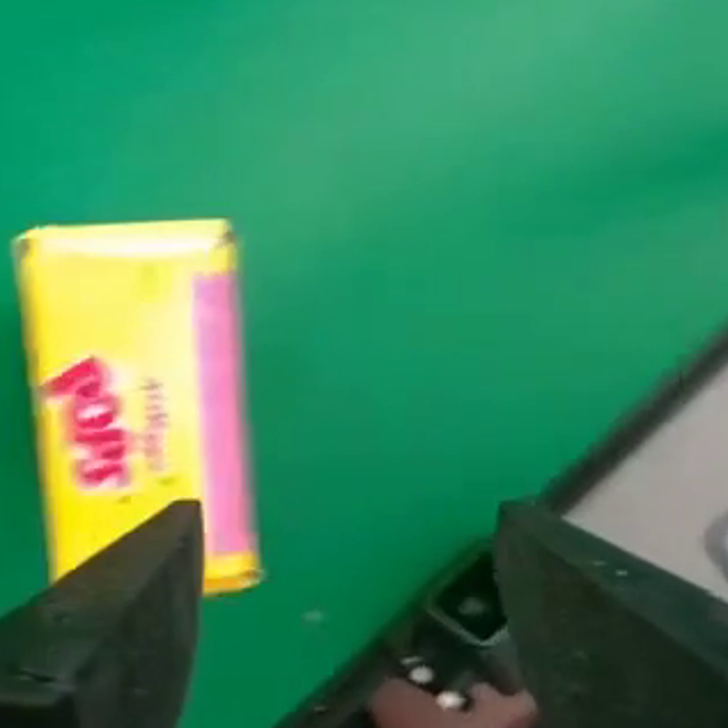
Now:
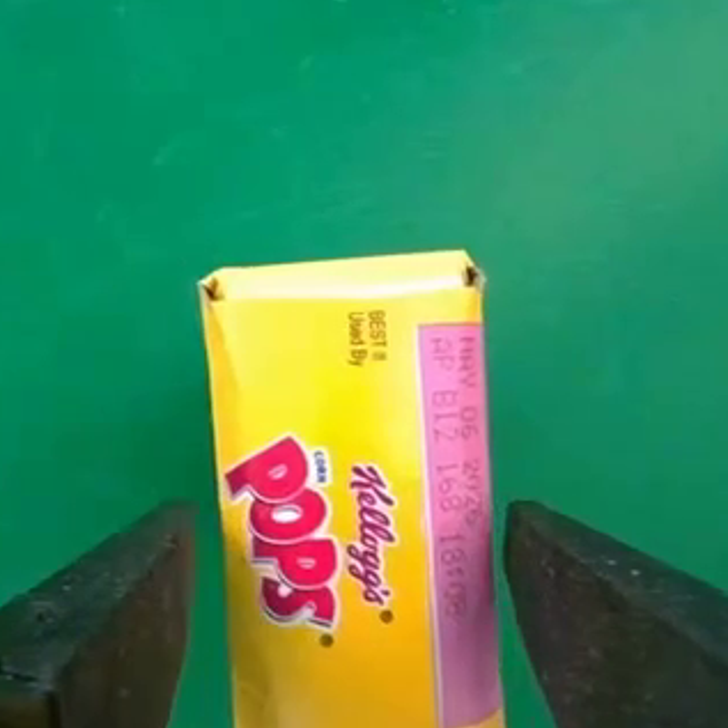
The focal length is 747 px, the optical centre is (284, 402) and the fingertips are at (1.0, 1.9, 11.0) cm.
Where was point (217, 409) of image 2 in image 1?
[30, 336]
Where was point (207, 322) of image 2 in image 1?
[21, 269]
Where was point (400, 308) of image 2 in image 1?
[175, 262]
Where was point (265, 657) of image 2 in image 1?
[80, 514]
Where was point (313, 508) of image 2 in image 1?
[110, 406]
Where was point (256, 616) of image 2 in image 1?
[72, 485]
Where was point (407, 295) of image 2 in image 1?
[180, 252]
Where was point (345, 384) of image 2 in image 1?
[134, 317]
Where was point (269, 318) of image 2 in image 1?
[74, 268]
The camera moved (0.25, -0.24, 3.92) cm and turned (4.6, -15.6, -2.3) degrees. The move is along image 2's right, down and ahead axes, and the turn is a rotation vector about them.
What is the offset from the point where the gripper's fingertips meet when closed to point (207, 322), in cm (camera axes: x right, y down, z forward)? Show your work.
In image 1: (21, 269)
Lens distortion: small
Corrected for the turn = (21, 269) rotated by (-4.6, 15.6, 2.3) degrees = (240, 330)
Shift in x = 240 - 207 = 33 px
Pixels from centre = 240 - 284 = -44 px
Depth = (focal length × move right - pixels from centre × move ahead) / shift = (747 × 0.25 - (-44) × 3.92) / 33 = (186.75 - (-172.48)) / 33 = 359.23 / 33 = 10.9 cm
Right of the camera = (x - centre x) × depth / focal length = (207 - 284) × 10.9 / 747 = -1.1 cm
Down from the camera = (y - centre y) × depth / focal length = (322 - 402) × 10.9 / 747 = -1.2 cm
From the fingertips = (right, down, depth) - fingertips = (-1.1, -1.2, 10.9) - (1.0, 1.9, 11.0) = (-2.1, -3.1, -0.1) cm
Is that point where the fingertips would close? no
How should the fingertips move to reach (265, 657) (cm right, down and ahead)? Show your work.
In image 1: (80, 514)
Lens distortion: small
Corrected for the turn = (80, 514) rotated by (-4.6, 15.6, 2.3) degrees = (281, 567)
Shift in y = 567 - 657 = -90 px
Pixels from centre = 567 - 402 = 165 px
Depth = (focal length × move down - pixels from centre × move ahead) / shift = (747 × (-0.24) - 165 × 3.92) / (-90) = (-179.28 - 646.8) / (-90) = -826.08 / (-90) = 9.2 cm
Right of the camera = (x - centre x) × depth / focal length = (265 - 284) × 9.2 / 747 = -0.2 cm
Down from the camera = (y - centre y) × depth / focal length = (657 - 402) × 9.2 / 747 = 3.1 cm
From the fingertips = (right, down, depth) - fingertips = (-0.2, 3.1, 9.2) - (1.0, 1.9, 11.0) = (-1.2, 1.2, -1.8) cm
Is that point where the fingertips would close? yes
